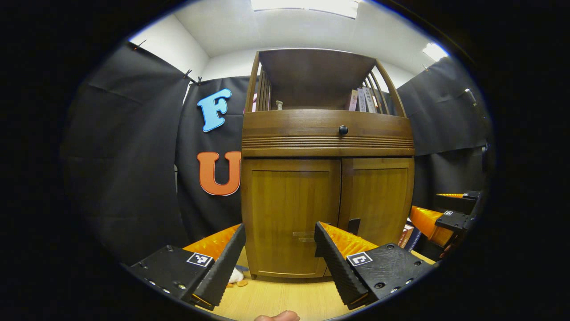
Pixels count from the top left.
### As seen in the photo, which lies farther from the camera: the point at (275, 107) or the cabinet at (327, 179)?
The point at (275, 107).

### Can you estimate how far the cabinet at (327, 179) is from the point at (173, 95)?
39.8 in.

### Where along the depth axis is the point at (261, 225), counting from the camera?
14.1 in.

